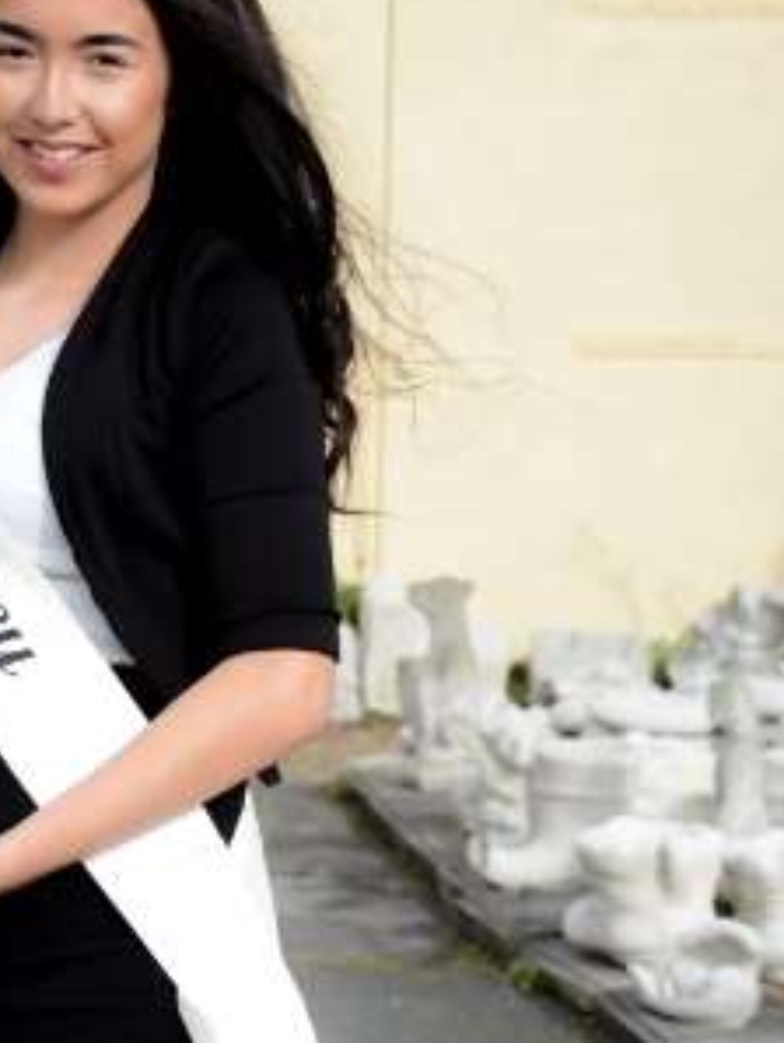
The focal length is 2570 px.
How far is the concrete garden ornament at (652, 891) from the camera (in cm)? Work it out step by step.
Edge pixels: (563, 913), (716, 913)
Real span ≈ 28.6 cm
Span in pixels = 716 - 563 = 153 px
Distance = focal length * real span / span in pixels = 2570 * 28.6 / 153 = 480.4 cm
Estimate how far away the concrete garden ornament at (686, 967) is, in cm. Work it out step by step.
Edge pixels: (627, 974), (761, 974)
Real span ≈ 24.0 cm
Span in pixels = 761 - 627 = 134 px
Distance = focal length * real span / span in pixels = 2570 * 24.0 / 134 = 460.3 cm
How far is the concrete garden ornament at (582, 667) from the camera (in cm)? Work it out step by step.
Edge pixels: (526, 669), (654, 657)
Real span ≈ 36.6 cm
Span in pixels = sqrt((654 - 526)^2 + (669 - 657)^2) = 129 px
Distance = focal length * real span / span in pixels = 2570 * 36.6 / 129 = 729.2 cm
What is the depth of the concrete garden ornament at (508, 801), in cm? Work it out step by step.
Edge pixels: (517, 704), (481, 873)
Real span ≈ 38.0 cm
Span in pixels = sqrt((517 - 481)^2 + (873 - 704)^2) = 173 px
Distance = focal length * real span / span in pixels = 2570 * 38.0 / 173 = 564.5 cm
